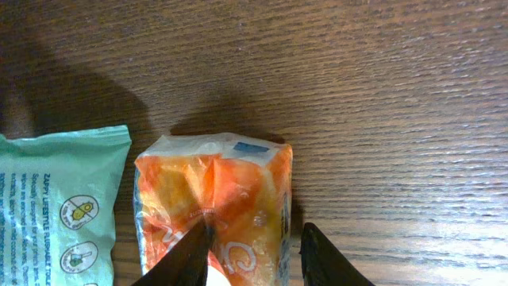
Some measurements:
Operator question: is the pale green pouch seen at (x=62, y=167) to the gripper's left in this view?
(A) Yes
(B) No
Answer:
A
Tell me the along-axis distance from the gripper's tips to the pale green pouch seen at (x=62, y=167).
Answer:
0.9 centimeters
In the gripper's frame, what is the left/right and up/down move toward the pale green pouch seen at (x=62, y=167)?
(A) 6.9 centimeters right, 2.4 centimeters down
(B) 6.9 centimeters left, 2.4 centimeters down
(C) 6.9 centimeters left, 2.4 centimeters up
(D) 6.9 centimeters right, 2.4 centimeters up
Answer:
C
